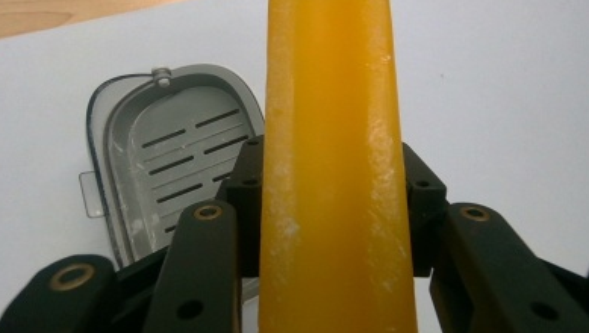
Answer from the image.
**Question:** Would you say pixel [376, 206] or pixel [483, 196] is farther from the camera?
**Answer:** Pixel [483, 196].

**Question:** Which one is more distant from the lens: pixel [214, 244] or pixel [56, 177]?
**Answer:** Pixel [56, 177].

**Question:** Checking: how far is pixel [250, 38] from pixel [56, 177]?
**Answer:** 15.8cm.

